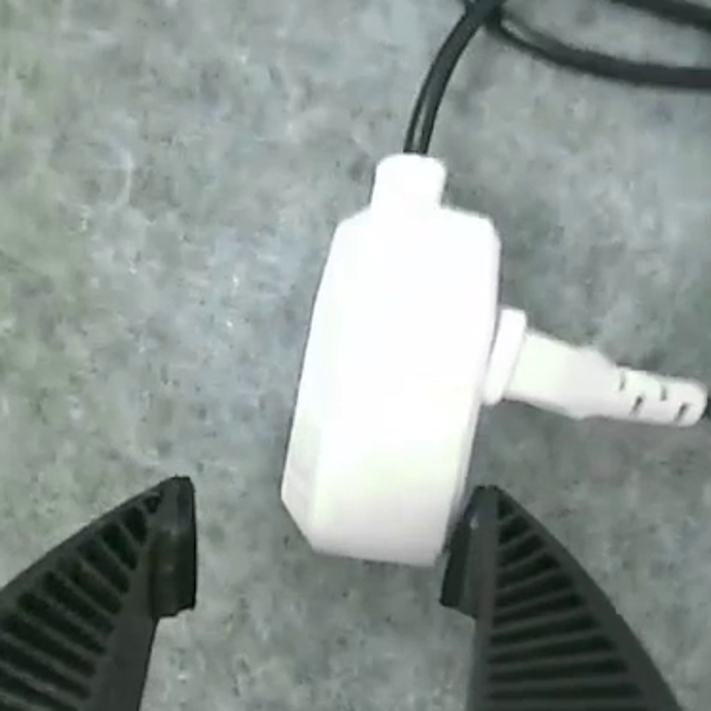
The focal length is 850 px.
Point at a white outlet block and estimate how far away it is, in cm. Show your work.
Location: (394, 392)
Endpoints: (359, 555), (436, 160)
Size in the image = √((436 − 359)² + (555 − 160)²) = 402 px
Physical size ≈ 6.0 cm
Depth = focal length × physical size ÷ size in the image = 850 × 6.0 ÷ 402 = 12.7 cm
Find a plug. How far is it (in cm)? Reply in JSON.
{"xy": [584, 377], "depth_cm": 12.8}
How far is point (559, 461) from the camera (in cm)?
14.3
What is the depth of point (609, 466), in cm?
14.3
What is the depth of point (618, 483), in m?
0.143
